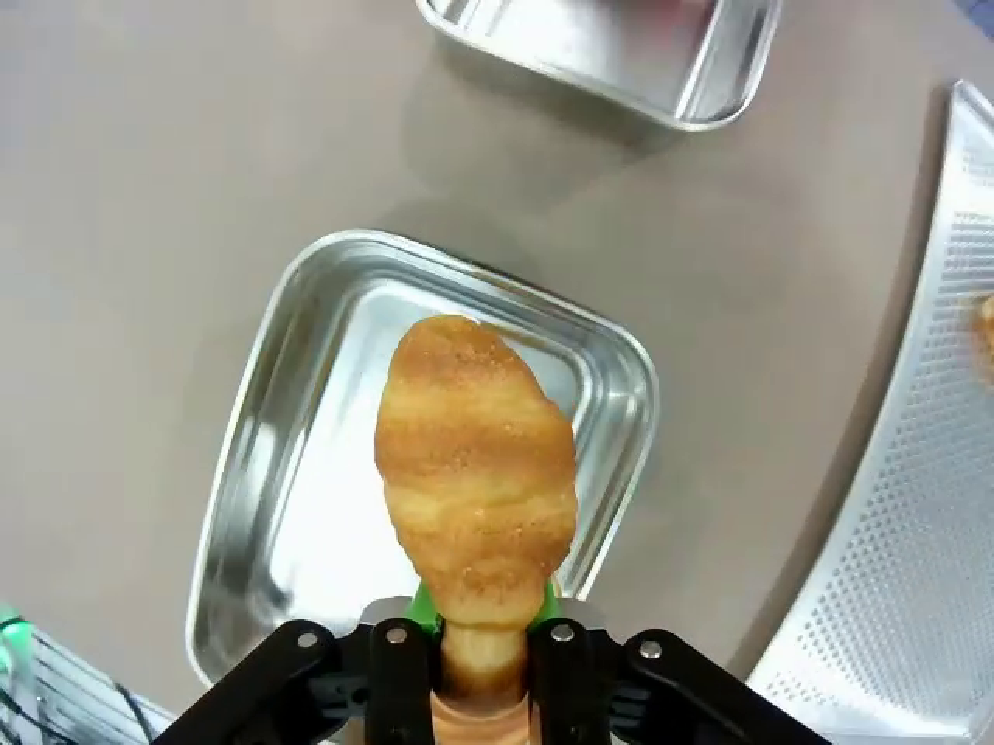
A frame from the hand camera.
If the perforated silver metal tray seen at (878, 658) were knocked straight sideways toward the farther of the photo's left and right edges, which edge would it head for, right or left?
left
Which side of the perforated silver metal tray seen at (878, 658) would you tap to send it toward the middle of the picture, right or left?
right
